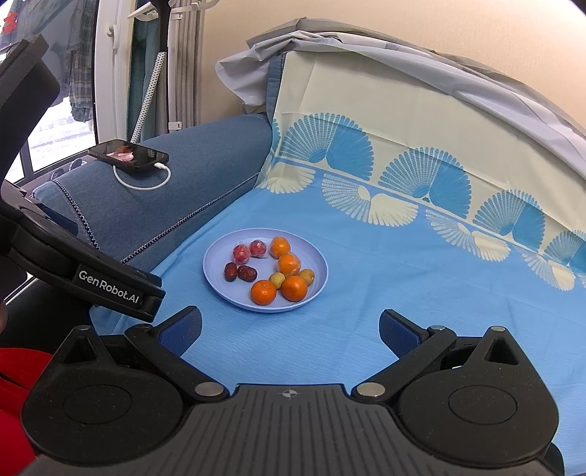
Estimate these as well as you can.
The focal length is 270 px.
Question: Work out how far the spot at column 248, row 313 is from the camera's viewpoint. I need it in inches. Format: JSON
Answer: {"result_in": 15}

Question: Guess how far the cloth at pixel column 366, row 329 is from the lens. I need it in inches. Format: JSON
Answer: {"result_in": 15}

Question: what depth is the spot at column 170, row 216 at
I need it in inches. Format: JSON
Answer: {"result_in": 17}

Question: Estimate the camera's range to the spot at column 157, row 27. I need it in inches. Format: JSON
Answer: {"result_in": 24}

